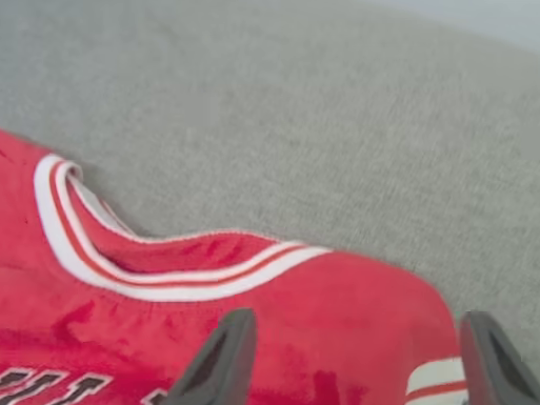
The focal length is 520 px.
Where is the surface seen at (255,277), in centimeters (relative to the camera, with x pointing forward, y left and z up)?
(21.2, 0.6, -3.0)

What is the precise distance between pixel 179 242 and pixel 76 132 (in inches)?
4.50

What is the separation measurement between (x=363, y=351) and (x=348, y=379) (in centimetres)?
1.2

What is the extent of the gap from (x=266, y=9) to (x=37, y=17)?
146mm

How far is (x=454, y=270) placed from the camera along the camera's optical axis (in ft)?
0.739

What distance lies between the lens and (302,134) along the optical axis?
0.931 ft

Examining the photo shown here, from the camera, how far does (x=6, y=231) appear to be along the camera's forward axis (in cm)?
25.6

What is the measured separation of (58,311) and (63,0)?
244mm

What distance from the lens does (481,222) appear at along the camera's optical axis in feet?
0.779

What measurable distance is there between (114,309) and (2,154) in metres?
0.112

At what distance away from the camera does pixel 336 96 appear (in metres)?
0.299

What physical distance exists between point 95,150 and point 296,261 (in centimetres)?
14.1

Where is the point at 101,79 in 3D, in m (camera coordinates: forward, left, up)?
(0.329, 0.095, 0.069)

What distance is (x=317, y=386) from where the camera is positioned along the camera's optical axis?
162 millimetres

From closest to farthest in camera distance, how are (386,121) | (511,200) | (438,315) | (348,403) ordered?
(348,403), (438,315), (511,200), (386,121)

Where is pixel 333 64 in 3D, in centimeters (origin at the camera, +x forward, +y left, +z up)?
(31.5, -3.8, 8.0)

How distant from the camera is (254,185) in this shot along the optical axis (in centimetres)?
26.8

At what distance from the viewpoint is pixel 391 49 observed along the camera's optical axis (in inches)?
12.61

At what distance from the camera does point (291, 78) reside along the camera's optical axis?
312mm

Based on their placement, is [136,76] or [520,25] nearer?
[136,76]

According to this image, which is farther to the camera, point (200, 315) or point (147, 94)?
point (147, 94)

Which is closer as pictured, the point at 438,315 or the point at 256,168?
the point at 438,315

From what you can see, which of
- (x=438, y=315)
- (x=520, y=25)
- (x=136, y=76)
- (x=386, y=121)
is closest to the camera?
(x=438, y=315)
